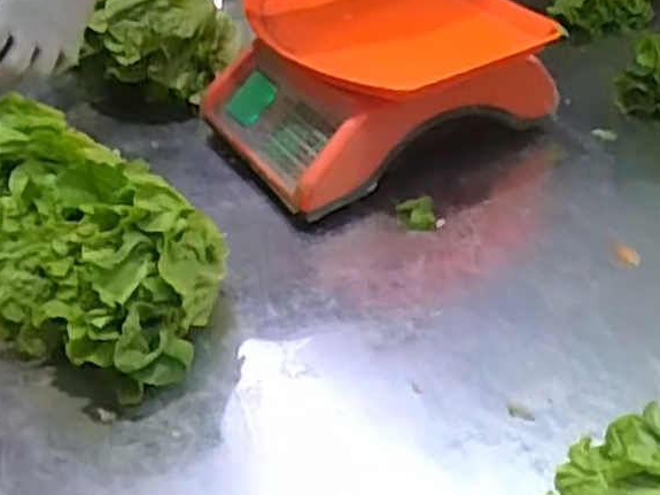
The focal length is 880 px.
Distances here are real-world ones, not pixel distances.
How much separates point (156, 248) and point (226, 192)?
0.230m

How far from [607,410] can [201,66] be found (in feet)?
1.944

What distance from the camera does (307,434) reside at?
614 millimetres

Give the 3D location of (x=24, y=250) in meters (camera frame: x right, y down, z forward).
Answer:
(-0.231, 0.002, 0.686)

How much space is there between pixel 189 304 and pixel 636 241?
1.230 ft

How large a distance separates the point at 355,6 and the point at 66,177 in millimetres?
380

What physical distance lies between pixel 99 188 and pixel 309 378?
0.712 feet

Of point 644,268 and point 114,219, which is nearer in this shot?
point 114,219

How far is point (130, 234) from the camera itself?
638mm

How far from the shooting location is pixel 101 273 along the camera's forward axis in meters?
0.622

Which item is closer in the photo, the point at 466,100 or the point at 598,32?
the point at 466,100

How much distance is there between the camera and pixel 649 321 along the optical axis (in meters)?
0.647

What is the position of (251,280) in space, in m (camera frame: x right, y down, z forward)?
(-0.065, 0.028, 0.750)

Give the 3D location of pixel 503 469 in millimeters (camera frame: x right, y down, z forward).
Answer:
(113, 144, 580)

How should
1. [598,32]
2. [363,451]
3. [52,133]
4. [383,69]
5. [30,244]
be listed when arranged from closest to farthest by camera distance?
[363,451]
[30,244]
[52,133]
[383,69]
[598,32]

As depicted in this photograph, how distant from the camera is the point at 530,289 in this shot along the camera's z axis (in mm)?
691

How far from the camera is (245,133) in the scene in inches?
35.37

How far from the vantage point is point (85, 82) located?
100.6 cm

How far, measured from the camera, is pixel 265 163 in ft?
2.786

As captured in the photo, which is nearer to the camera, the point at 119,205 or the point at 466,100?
the point at 119,205

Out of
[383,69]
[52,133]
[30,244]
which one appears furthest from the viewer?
[383,69]

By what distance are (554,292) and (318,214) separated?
22.9 centimetres

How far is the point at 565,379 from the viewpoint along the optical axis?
2.038 feet
